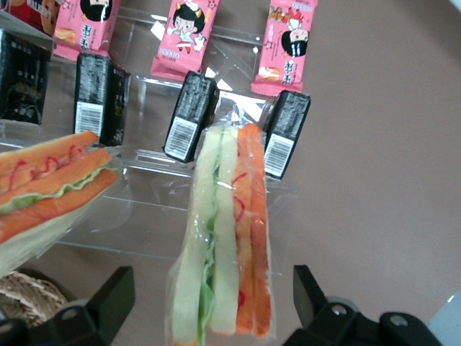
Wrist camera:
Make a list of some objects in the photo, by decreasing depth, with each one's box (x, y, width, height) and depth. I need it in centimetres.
1. clear plastic tray: [0, 7, 297, 266], 37.9 cm
2. woven basket: [0, 271, 68, 57], 32.1 cm
3. pink snack package: [251, 0, 67, 97], 29.7 cm
4. pink snack package: [151, 0, 70, 81], 29.4 cm
5. pink snack package: [53, 0, 68, 61], 28.7 cm
6. black rectangular package: [0, 28, 51, 97], 23.1 cm
7. black rectangular package: [264, 90, 46, 89], 23.1 cm
8. black rectangular package: [164, 71, 55, 92], 22.6 cm
9. black rectangular package: [74, 53, 56, 93], 22.1 cm
10. wrapped sandwich: [0, 131, 117, 146], 16.5 cm
11. wrapped sandwich: [166, 124, 108, 222], 14.2 cm

